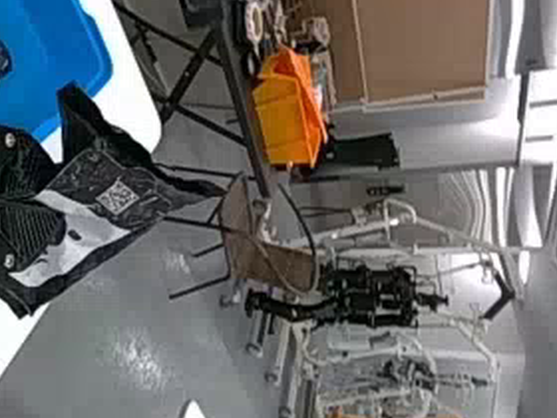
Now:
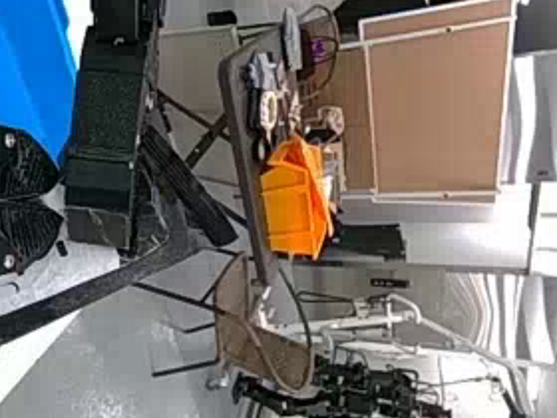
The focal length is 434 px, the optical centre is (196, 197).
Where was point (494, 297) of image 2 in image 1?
[486, 192]
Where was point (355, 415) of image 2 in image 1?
[360, 312]
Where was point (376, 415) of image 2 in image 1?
[380, 310]
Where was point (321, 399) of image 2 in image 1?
[327, 302]
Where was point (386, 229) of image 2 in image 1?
[379, 140]
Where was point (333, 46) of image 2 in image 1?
out of view
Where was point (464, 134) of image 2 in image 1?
[452, 30]
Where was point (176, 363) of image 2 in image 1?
[190, 284]
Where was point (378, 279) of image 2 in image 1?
[374, 188]
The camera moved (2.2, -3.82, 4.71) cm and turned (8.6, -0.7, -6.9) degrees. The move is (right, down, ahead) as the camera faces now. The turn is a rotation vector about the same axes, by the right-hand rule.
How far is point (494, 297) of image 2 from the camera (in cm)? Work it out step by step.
Match in image 1: (486, 192)
Lens distortion: small
With the camera's turn undone = (486, 192) rotated by (-8.6, 0.7, 6.9) degrees = (493, 294)
Disparity in y = 294 - 297 = -3 px, too small to triangulate
Estimated depth ≈ 427.3 cm
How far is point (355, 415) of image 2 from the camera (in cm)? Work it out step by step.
Match in image 1: (360, 312)
Lens distortion: small
With the camera's turn undone = (360, 312) rotated by (-8.6, 0.7, 6.9) degrees = (356, 407)
Disparity in y = 407 - 415 = -8 px, too small to triangulate
Estimated depth ≈ 276.7 cm
